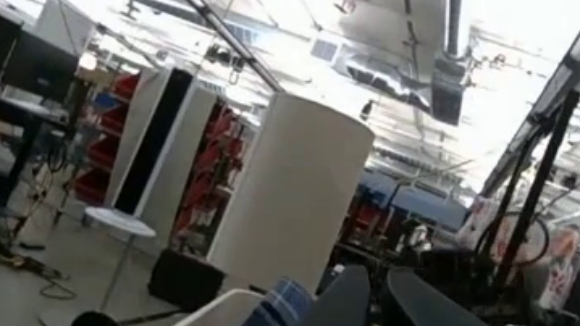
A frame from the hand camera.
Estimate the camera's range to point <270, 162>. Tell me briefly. Point <270, 162> sits 67cm from the camera.
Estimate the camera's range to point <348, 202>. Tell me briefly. Point <348, 202> sits 70cm from the camera.
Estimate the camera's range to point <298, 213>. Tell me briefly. Point <298, 213> sits 66cm from the camera.
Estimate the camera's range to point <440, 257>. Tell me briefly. Point <440, 257> sits 66cm from the camera.
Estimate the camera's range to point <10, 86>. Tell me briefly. Point <10, 86> sits 427cm from the camera.
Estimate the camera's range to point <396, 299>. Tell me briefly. Point <396, 299> sits 9cm from the camera.
